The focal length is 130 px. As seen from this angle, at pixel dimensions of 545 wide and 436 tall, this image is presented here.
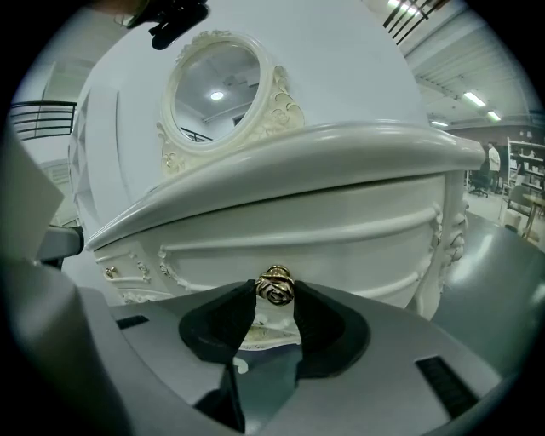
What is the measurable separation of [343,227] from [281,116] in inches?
18.38

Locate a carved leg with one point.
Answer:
(443, 255)

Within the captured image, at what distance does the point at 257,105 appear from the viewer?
14.40 inches

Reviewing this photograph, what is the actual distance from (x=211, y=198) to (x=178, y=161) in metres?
0.57

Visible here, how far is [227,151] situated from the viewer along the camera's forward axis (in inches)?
17.01

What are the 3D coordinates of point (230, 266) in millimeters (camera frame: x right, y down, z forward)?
(-40, 43, 109)

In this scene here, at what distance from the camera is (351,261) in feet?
0.29

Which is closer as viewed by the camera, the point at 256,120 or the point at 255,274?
the point at 255,274

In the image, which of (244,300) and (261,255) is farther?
(261,255)

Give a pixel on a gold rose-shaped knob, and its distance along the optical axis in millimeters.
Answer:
(276, 288), 91 millimeters

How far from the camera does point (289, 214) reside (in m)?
0.09

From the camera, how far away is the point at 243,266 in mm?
107

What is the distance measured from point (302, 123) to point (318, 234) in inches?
17.91

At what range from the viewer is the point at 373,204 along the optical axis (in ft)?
0.24

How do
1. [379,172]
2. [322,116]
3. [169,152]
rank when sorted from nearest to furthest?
[379,172]
[322,116]
[169,152]

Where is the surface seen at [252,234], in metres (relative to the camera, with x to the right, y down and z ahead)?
(-0.017, 0.012, 0.097)

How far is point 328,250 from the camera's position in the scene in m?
0.09

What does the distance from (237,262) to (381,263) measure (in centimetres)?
12.1

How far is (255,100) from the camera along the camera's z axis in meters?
0.36
